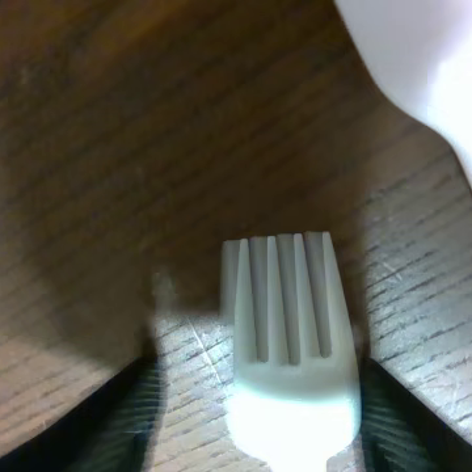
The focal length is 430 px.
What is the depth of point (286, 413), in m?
0.083
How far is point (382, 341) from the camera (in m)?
0.092
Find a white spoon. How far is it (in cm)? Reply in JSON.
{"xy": [450, 51], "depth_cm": 6.5}
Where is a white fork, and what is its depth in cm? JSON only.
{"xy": [293, 404], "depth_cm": 8.2}
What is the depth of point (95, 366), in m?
0.096
